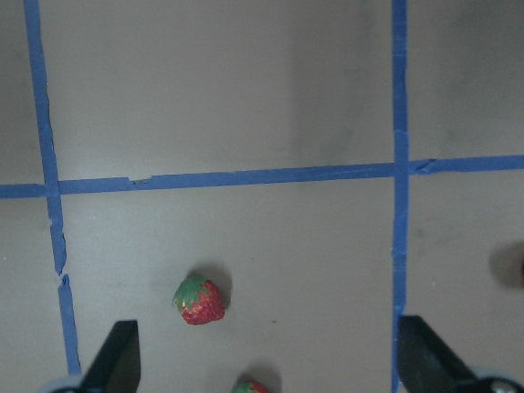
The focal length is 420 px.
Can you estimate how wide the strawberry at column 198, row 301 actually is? Close to 30 mm.
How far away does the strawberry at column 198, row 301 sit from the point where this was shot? About 280 mm from the camera.
